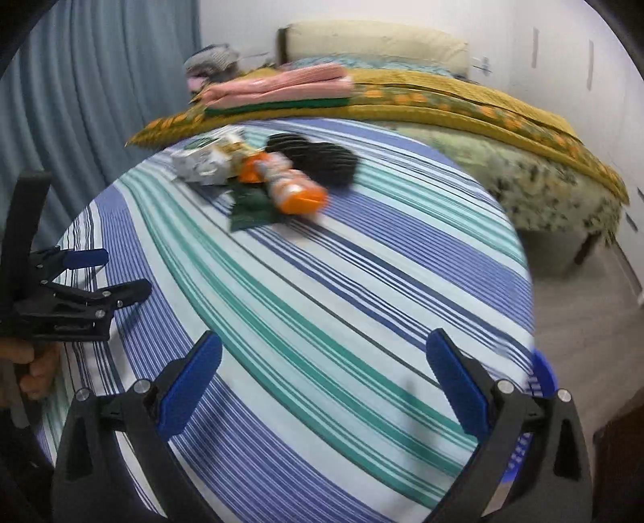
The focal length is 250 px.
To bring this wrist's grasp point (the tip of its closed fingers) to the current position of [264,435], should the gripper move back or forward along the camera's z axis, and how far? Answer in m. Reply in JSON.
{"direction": "back", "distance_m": 0.021}

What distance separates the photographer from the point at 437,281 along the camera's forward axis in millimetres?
172

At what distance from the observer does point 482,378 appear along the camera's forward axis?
2.75 inches

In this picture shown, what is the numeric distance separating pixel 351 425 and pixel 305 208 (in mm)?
159

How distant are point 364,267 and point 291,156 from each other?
0.516ft

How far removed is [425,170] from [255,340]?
0.285 m

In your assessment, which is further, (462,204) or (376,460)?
(462,204)

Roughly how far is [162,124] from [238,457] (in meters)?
0.717

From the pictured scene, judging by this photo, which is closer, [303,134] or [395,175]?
[395,175]

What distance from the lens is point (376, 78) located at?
0.703 metres

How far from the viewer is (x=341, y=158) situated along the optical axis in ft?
0.767

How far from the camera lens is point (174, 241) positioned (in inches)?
8.55

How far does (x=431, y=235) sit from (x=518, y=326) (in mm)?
110

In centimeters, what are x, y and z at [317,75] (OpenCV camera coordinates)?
(-0.8, -40.0, 40.8)

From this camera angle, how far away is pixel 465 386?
0.239 feet

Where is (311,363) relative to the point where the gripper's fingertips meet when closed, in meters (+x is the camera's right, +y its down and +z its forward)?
(-0.007, 0.021, 0.009)

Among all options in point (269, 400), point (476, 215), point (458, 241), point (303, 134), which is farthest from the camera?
point (303, 134)

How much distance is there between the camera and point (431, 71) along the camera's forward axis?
4.554 feet

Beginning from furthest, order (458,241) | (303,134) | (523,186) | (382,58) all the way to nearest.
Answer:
(382,58), (523,186), (303,134), (458,241)

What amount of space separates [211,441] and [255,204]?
0.200 meters

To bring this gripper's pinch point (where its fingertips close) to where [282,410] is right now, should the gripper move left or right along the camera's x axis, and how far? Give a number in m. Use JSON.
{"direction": "left", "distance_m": 0.022}

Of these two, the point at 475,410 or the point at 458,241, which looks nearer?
the point at 475,410

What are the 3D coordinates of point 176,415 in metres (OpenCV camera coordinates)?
(-0.051, 0.052, 0.064)

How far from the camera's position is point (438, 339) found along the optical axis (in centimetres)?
10.2

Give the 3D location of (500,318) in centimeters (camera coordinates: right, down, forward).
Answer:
(13.3, 3.9, 14.6)

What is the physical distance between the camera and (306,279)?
179 millimetres

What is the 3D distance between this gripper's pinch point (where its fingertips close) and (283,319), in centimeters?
3.9
